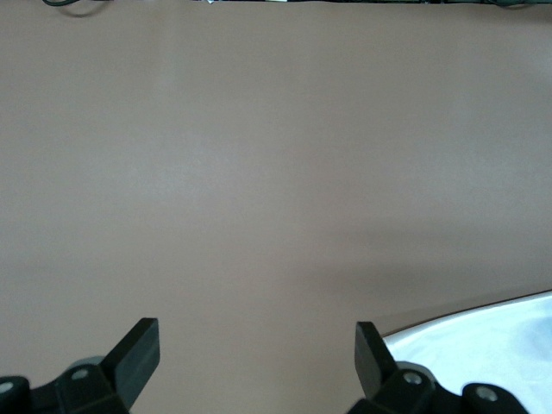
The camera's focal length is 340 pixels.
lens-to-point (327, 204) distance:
59.3 centimetres
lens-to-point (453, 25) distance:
57.5 centimetres
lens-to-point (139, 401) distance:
61.6 centimetres
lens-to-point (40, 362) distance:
61.8 centimetres
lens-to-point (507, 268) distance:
58.8 centimetres
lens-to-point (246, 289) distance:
60.3 centimetres
